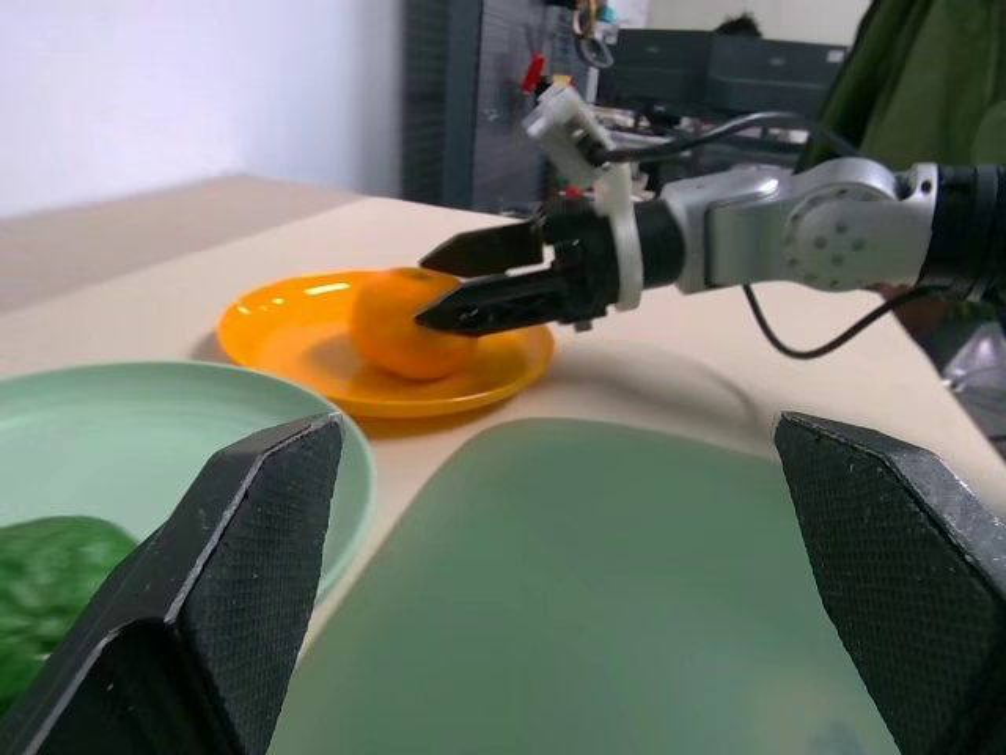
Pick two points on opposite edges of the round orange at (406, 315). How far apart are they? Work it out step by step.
Real span ≈ 6.4 cm
Edge pixels: (392, 269), (428, 381)
Apparent span = √((428 - 392)² + (381 - 269)²) = 118 px
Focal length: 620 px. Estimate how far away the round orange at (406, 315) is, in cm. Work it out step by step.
Distance = focal length · real span / apparent span = 620 · 6.4 / 118 = 33.6 cm
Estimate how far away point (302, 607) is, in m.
0.084
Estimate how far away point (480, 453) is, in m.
0.294
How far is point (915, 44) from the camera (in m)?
0.898
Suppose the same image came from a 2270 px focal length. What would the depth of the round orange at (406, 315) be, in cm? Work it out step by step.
Distance = focal length · real span / apparent span = 2270 · 6.4 / 118 = 123.1 cm
